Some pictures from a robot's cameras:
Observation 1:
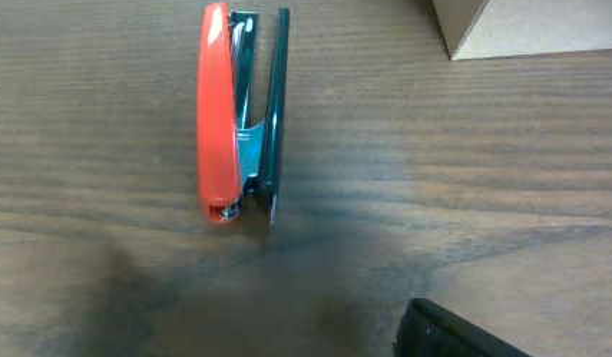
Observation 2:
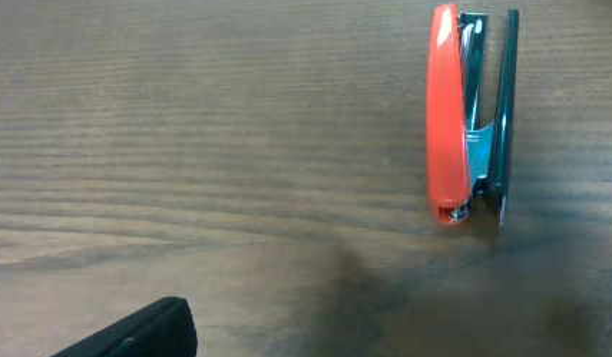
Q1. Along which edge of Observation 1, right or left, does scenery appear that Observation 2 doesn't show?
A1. Right.

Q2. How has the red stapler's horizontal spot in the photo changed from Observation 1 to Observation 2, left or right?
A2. Right.

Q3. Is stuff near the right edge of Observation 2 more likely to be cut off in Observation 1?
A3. No.

